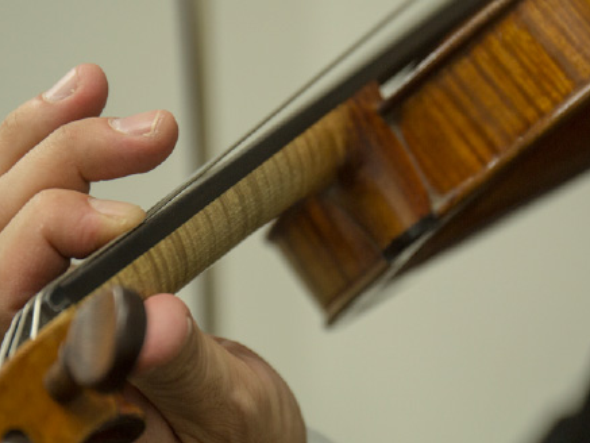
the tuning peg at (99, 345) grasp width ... 0.7 inches
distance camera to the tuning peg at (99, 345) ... 9.9 inches
